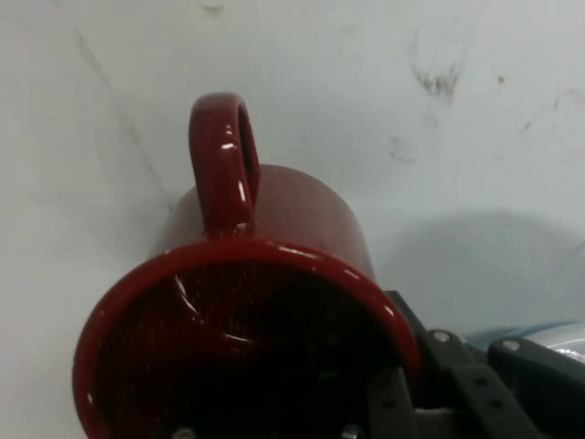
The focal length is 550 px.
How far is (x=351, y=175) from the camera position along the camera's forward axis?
0.274 metres

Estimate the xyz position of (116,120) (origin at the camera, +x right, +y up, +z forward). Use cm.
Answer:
(-8.9, 5.0, 28.0)

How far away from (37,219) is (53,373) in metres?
0.083

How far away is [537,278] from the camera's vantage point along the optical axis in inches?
10.60

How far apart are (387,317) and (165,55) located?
20.2 cm

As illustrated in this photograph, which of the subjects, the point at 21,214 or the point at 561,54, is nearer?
the point at 561,54

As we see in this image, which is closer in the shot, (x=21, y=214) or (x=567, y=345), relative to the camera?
(x=567, y=345)

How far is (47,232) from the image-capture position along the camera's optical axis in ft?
0.950

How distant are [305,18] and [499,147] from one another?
0.112 metres

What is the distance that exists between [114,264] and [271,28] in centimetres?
14.3

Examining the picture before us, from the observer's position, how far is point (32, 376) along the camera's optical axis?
300 mm

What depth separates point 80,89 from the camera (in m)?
0.280

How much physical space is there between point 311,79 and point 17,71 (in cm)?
14.8

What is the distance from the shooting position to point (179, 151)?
280 millimetres

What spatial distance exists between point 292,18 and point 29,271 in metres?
0.187

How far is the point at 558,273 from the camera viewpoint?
0.268 m

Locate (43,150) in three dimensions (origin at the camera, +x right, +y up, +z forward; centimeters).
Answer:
(-12.7, 3.5, 28.5)

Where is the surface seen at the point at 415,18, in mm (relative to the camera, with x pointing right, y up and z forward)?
(58, 95, 263)

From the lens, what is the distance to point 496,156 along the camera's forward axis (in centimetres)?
26.6

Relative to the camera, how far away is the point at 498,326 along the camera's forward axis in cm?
27.3
